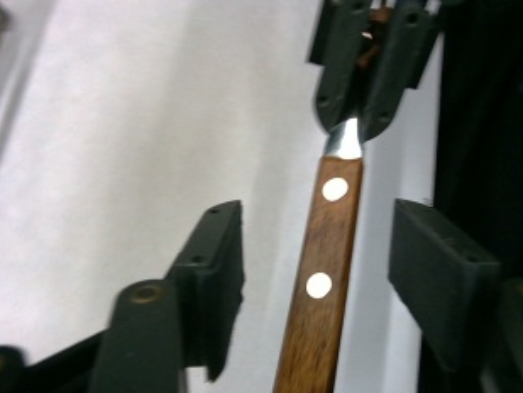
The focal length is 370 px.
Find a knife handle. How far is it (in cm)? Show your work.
Pixel: (313, 329)
Edges: (297, 279), (345, 287)
Apparent size = √((345 - 297)² + (287 - 279)²) = 49 px
Physical size ≈ 1.3 cm
Distance = focal length × physical size / apparent size = 370 × 1.3 / 49 = 9.8 cm
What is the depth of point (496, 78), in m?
0.20
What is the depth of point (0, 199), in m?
0.18
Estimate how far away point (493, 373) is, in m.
0.07
